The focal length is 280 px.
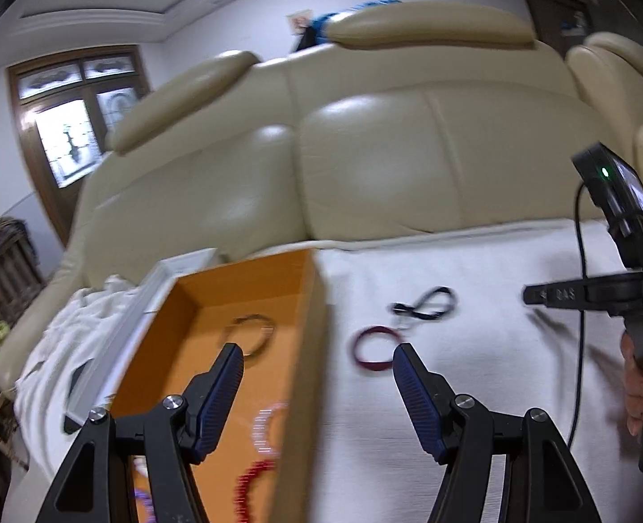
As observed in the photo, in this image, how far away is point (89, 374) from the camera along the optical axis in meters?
0.256

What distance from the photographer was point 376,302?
0.943 ft

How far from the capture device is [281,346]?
261mm

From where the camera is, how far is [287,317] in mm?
292

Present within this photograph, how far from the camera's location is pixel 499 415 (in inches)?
2.57

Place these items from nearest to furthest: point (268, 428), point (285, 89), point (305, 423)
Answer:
point (305, 423) → point (268, 428) → point (285, 89)

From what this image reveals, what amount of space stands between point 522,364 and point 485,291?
9.7 cm

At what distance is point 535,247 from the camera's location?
0.934ft

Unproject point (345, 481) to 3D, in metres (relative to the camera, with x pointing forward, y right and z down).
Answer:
(0.145, 0.018, 0.152)

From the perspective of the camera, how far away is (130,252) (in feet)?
1.694

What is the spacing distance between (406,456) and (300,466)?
74 mm

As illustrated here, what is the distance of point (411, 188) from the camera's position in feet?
1.208

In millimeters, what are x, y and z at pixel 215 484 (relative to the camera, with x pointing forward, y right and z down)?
(156, -86, 180)

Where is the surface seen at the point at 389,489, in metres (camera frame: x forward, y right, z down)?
(0.132, 0.047, 0.150)

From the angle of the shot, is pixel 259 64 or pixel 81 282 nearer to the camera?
pixel 259 64

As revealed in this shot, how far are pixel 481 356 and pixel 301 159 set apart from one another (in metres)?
0.404

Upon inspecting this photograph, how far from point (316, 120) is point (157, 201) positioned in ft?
1.220

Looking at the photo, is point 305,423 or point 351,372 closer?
point 305,423

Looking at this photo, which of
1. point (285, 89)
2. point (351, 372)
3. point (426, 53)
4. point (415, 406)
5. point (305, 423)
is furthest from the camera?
point (285, 89)

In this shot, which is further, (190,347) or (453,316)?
(190,347)

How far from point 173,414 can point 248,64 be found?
715 millimetres

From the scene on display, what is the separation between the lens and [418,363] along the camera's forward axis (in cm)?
9.3

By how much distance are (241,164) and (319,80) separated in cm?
24.9
